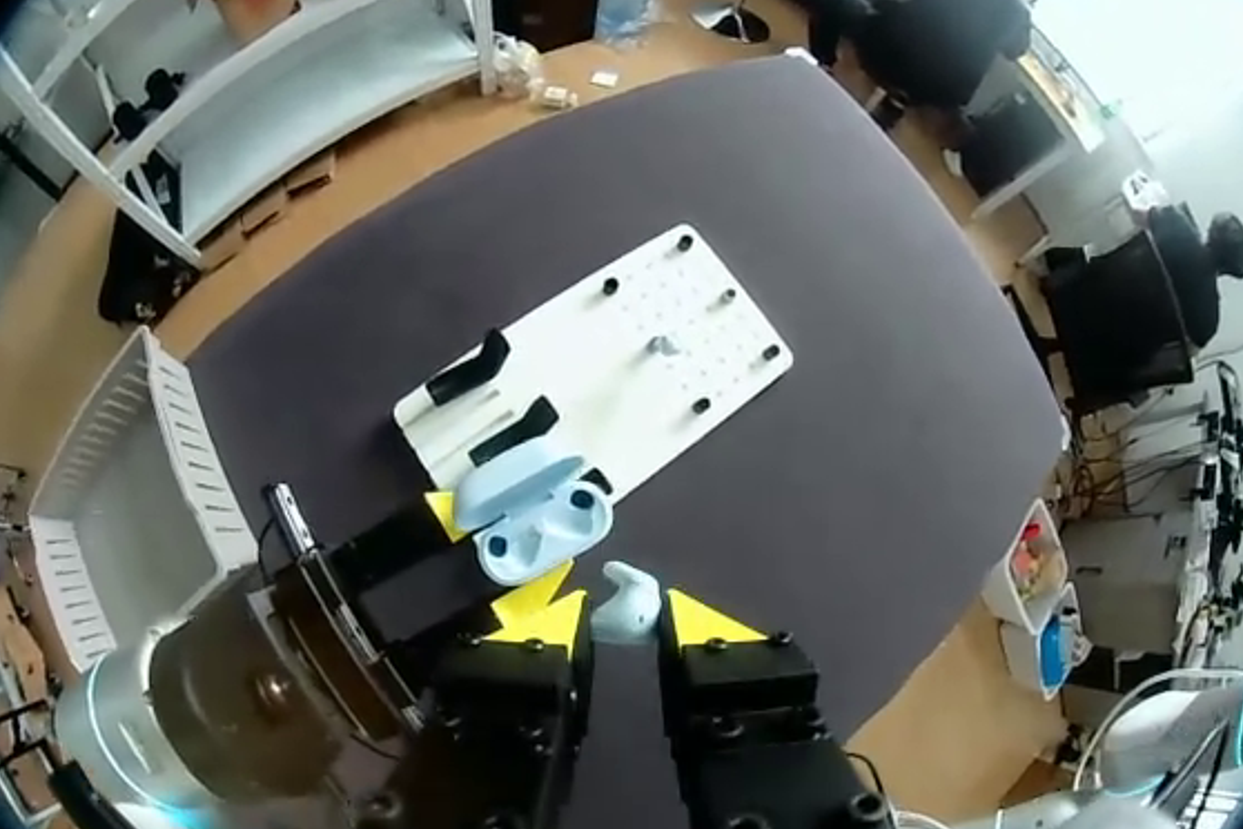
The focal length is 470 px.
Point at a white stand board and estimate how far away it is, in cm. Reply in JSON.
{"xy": [591, 353], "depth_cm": 36.2}
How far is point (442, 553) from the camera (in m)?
0.161
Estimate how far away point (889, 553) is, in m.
0.390
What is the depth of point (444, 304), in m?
0.355
